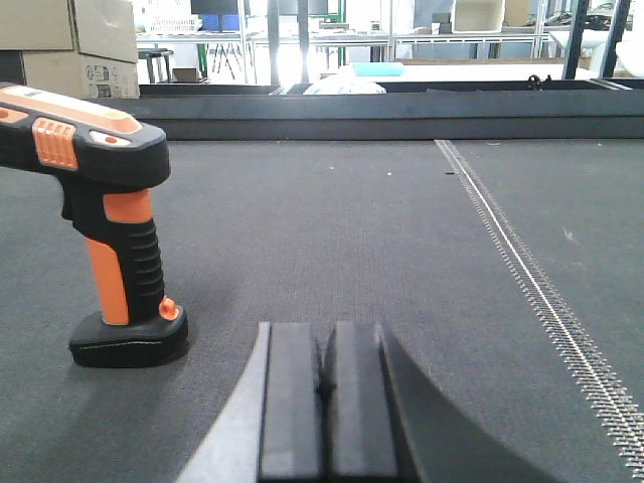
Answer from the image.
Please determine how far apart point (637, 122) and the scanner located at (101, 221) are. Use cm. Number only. 91.2
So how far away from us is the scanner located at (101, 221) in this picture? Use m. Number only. 0.312
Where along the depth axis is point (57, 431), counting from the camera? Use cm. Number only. 29.5
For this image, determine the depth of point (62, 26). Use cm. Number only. 91.8
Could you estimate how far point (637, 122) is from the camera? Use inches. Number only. 34.7
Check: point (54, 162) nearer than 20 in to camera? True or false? True
